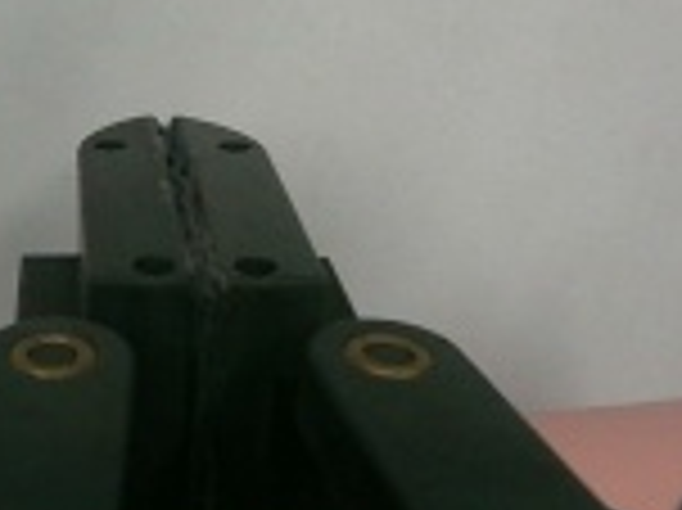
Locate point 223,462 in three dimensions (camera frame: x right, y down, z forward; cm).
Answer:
(-1.0, 1.7, 8.1)

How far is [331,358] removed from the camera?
0.076 m

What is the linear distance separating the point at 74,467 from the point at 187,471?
2.1cm

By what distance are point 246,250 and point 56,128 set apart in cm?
4.6

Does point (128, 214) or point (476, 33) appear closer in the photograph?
point (128, 214)

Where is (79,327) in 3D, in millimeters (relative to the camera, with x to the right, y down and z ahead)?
(-20, 6, 75)

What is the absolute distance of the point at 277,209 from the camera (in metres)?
0.091

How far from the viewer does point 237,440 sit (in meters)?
0.081

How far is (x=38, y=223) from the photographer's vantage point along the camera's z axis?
115 mm

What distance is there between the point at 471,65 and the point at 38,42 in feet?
0.179

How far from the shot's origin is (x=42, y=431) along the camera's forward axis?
0.063 m

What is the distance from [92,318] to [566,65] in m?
0.078

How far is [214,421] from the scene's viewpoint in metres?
0.081

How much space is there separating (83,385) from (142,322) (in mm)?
12

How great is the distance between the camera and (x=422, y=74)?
0.129 meters

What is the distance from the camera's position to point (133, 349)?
79 mm

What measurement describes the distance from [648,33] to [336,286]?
7.1 cm

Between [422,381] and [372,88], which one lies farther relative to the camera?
[372,88]

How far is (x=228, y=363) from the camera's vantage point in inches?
3.16

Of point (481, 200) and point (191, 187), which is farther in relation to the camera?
point (481, 200)

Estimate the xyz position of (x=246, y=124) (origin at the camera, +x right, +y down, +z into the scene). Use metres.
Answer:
(-0.012, -0.016, 0.123)
